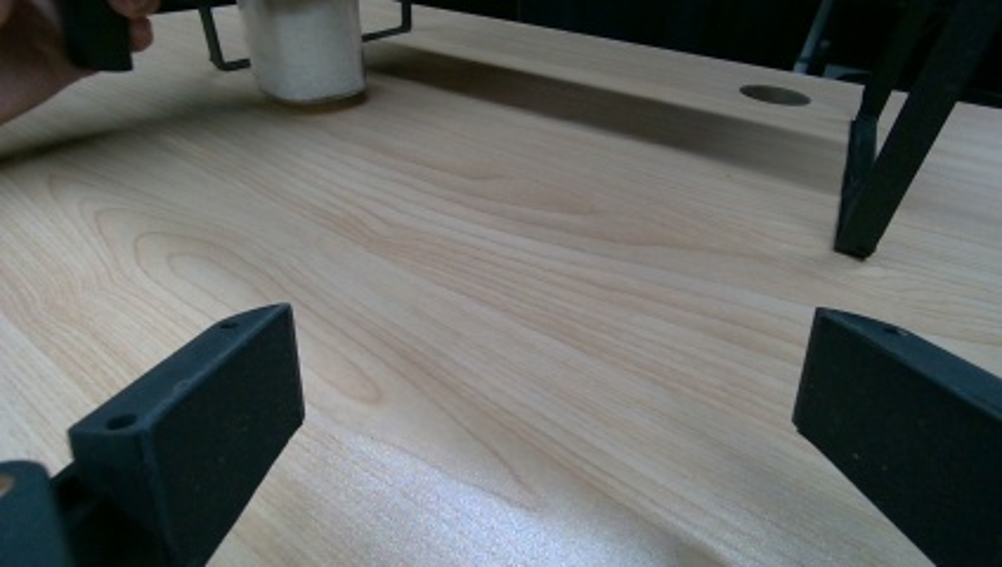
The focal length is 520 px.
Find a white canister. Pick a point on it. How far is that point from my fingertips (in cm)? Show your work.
Where the fingertips would meet: at (540, 313), depth ~ 11.2 cm
White canister: at (303, 31), depth ~ 37.3 cm
Forward = object depth - fingertip depth = 37.3 - 11.2 = 26.1 cm
Right of the fingertips ~ -15.2 cm
Down from the fingertips ~ -19.0 cm
Distance = sqrt(forward**2 + right**2 + down**2) = sqrt(26.1**2 + (-15.2)**2 + (-19.0)**2) = 35.7 cm
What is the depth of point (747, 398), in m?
0.183
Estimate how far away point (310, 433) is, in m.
0.163
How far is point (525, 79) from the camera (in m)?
0.503
